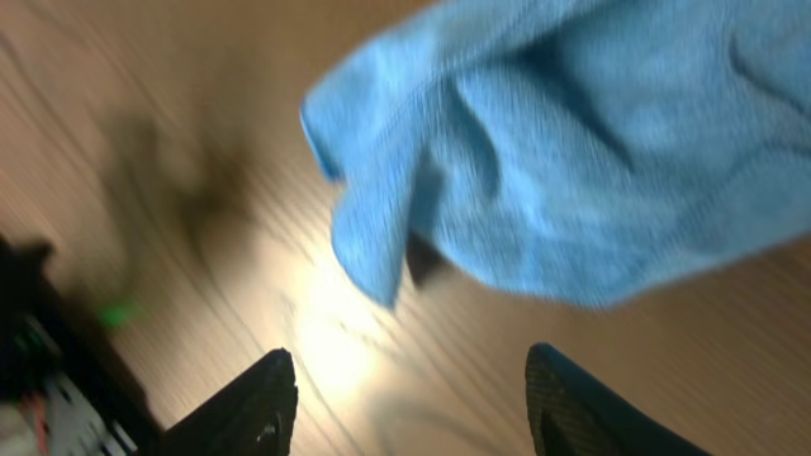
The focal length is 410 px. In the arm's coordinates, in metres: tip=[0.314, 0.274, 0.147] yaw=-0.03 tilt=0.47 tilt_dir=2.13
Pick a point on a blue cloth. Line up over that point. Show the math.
Blue cloth: pixel (530, 118)
Going straight down, the gripper lands at: (471, 280)
Offset right in the image ≈ 0.030 m
Offset up in the image ≈ 0.082 m
Image right, in the arm's axes = (cos(yaw), sin(yaw)) = (cos(-0.03), sin(-0.03)) = (1.000, -0.030)
Image up, in the arm's axes = (-sin(yaw), cos(yaw)) = (0.030, 1.000)
Move = offset right × image right + offset up × image up = 0.030 × (1.000, -0.030) + 0.082 × (0.030, 1.000) = (0.032, 0.081) m
Target = tip + move = (0.314, 0.274) + (0.032, 0.081) = (0.346, 0.355) m
Distance to move = √(0.032² + 0.081²) = 0.087 m
Already lined up (within 0.02 m)? 0.087 ≥ 0.02, so no
